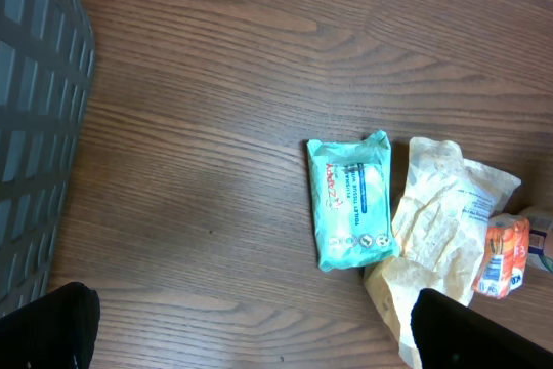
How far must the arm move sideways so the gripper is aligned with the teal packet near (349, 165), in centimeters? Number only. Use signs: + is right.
8.9
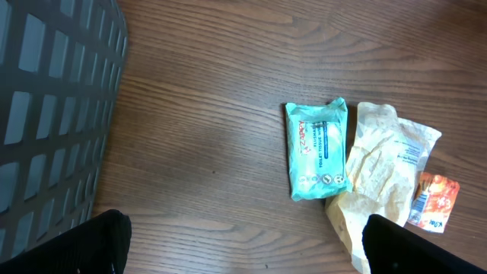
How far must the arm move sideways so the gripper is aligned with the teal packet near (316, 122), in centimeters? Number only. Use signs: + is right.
8.9
